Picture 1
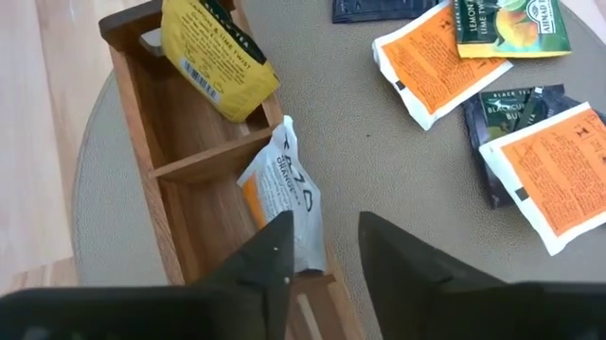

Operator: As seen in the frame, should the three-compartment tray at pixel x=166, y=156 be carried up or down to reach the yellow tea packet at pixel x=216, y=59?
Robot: up
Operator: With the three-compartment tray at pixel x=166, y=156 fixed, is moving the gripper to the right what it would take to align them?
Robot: No.
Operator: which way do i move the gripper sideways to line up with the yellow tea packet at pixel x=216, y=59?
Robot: left
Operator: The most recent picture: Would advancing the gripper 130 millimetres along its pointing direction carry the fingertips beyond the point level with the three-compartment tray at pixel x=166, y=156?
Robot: Yes.
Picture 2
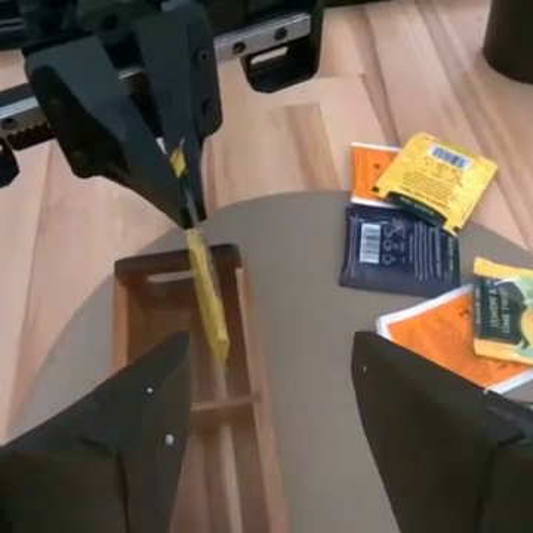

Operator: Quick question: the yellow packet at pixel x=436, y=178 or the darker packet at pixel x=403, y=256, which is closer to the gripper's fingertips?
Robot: darker packet
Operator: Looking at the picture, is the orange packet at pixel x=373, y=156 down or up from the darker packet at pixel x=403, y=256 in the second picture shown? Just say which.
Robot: up
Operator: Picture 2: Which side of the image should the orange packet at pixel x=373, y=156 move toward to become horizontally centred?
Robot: left
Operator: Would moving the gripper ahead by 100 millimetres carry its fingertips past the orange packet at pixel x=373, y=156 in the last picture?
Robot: No.
